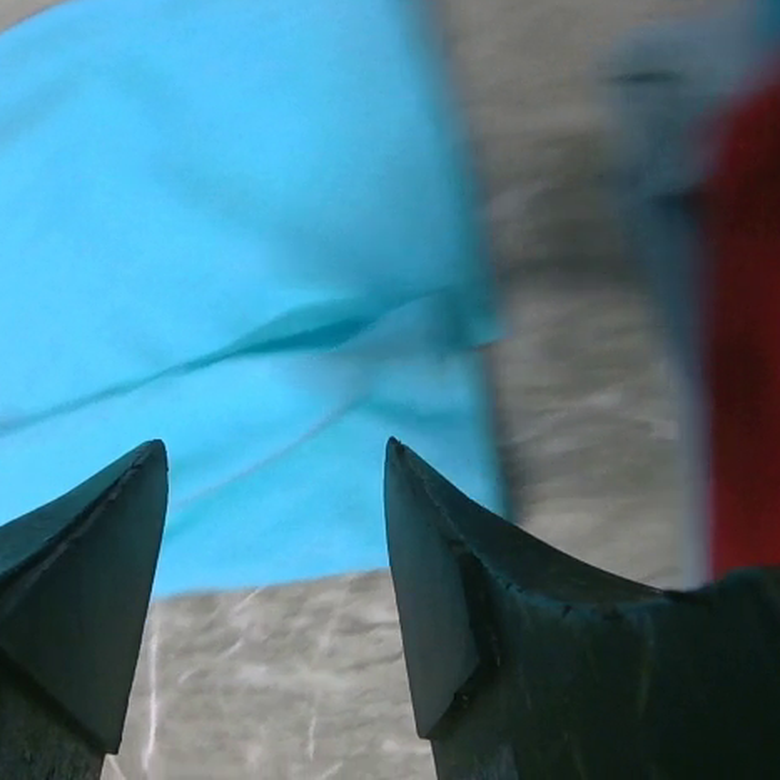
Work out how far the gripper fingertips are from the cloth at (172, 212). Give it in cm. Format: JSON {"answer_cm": 9.0}
